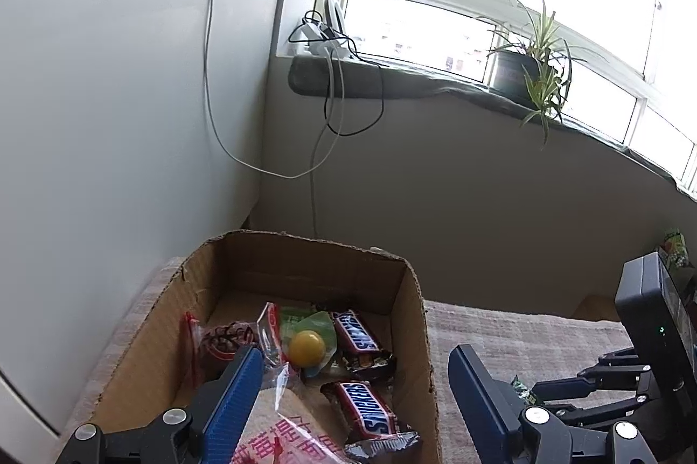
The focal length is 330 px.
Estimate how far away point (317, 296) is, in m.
0.293
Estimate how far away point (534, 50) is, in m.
0.524
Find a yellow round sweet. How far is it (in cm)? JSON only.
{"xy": [306, 348], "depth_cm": 22.8}
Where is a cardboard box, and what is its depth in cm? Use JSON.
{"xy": [241, 271], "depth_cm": 28.5}
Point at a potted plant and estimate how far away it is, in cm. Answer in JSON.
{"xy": [534, 71], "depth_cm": 46.7}
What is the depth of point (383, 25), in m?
1.097
